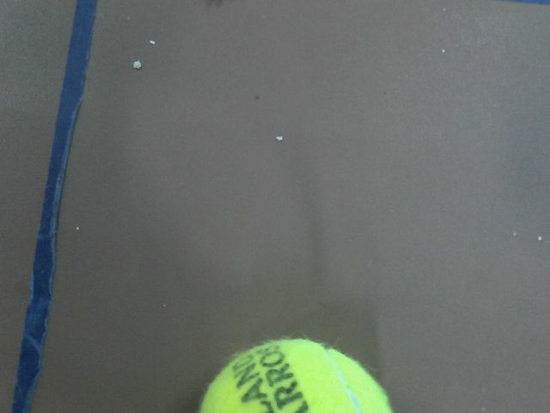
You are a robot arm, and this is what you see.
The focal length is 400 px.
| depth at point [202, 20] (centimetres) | 19 |
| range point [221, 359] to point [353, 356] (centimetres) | 6 |
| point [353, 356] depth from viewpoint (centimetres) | 17 |
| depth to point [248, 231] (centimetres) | 18 |
